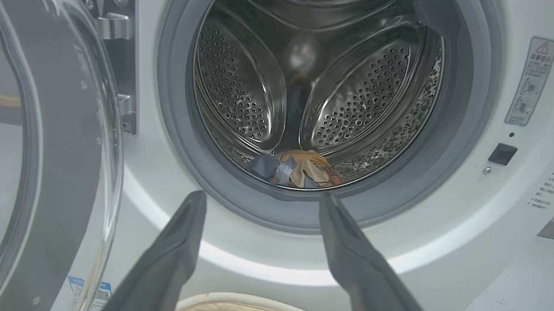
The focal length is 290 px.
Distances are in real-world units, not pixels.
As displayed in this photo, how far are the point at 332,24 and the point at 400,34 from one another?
0.429 ft

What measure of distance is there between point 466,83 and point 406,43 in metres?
0.325

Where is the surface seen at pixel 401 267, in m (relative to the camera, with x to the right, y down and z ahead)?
(0.163, 0.146, 0.373)

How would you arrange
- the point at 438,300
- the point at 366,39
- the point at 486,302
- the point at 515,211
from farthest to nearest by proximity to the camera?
1. the point at 486,302
2. the point at 366,39
3. the point at 438,300
4. the point at 515,211

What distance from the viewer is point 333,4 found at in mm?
524

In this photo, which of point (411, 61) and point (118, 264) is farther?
point (411, 61)

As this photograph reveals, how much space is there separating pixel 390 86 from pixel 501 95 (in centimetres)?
33.5

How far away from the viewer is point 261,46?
0.576 metres

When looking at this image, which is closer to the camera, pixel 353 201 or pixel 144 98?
pixel 144 98

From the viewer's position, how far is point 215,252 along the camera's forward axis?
38.5cm

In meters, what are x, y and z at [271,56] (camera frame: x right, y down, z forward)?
(-0.012, -0.199, 0.589)

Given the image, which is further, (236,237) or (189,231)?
(236,237)

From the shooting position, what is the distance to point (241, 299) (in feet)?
1.262

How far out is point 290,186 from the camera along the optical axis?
42.2cm

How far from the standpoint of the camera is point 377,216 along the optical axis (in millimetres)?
352

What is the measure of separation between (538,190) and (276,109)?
0.472 meters

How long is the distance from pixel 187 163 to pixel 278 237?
6.06 inches

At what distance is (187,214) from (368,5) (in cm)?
55.8

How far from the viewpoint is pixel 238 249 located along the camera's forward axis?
388mm

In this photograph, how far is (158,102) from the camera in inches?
11.48

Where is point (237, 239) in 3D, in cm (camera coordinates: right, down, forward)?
(-5.3, 11.4, 38.2)

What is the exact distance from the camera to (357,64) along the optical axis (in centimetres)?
58.9

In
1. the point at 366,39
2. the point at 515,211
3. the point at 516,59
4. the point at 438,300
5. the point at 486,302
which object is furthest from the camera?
the point at 486,302
